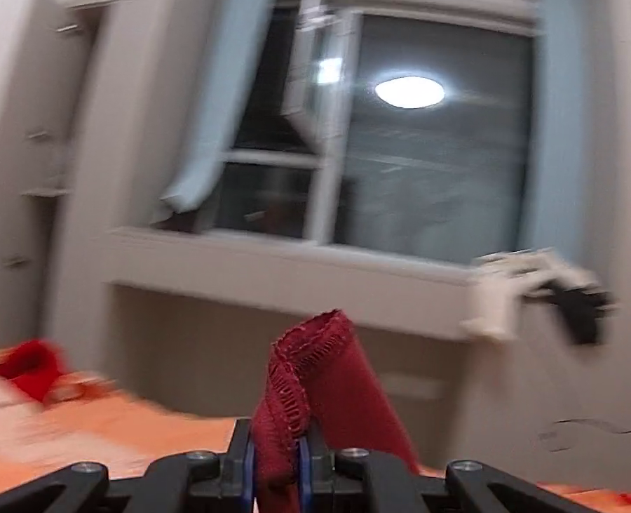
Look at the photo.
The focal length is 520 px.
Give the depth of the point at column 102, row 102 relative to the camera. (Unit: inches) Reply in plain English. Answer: The depth of the point at column 102, row 102 is 77.1 in.
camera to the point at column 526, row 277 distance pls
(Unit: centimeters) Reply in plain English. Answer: Along the camera's viewing axis, the point at column 526, row 277 is 162.2 cm out.
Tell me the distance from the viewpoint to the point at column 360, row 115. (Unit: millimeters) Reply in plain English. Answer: From where the picture was taken, the point at column 360, row 115 is about 2621 mm away.
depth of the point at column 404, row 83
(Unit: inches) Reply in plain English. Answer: Seen from the camera, the point at column 404, row 83 lies at a depth of 102.7 in.
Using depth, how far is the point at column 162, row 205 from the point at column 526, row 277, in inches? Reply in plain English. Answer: The Euclidean distance from the point at column 162, row 205 to the point at column 526, row 277 measures 59.0 in.
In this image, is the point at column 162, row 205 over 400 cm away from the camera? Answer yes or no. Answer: No.
